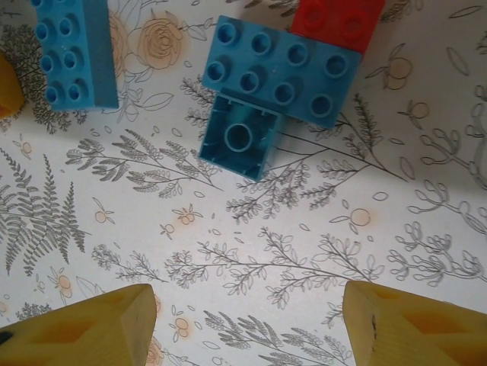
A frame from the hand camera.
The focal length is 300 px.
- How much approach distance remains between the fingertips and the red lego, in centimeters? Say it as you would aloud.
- six centimetres
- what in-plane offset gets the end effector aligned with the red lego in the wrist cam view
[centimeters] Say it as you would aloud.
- right: four centimetres; up: eight centimetres
